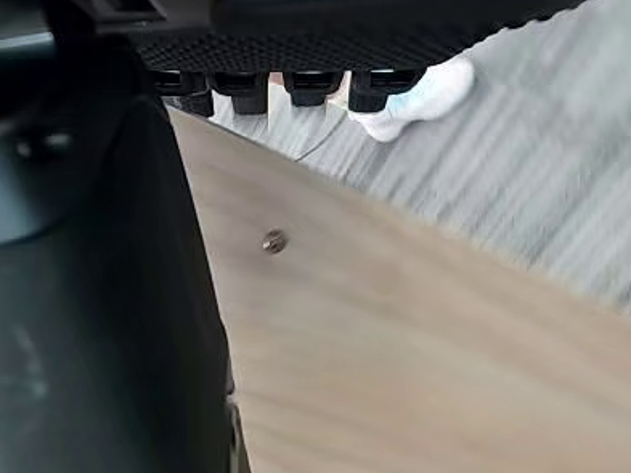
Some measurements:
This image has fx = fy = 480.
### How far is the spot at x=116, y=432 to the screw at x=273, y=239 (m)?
0.125 meters

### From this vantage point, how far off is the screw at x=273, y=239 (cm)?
18.8 centimeters

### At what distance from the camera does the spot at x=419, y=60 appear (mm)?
76 millimeters

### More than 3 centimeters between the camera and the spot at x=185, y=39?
Yep

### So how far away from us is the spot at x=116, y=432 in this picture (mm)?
66 millimeters

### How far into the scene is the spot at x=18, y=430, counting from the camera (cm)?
6.1 centimeters

